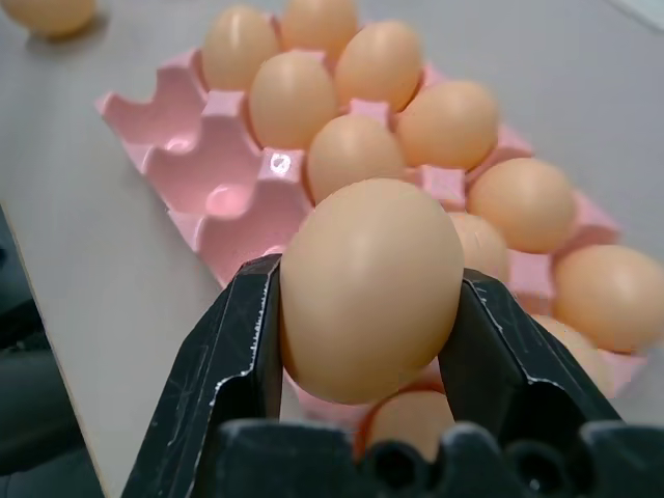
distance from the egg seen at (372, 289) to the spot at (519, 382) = 0.027m
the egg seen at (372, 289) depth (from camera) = 0.072m
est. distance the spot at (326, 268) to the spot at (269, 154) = 0.108m
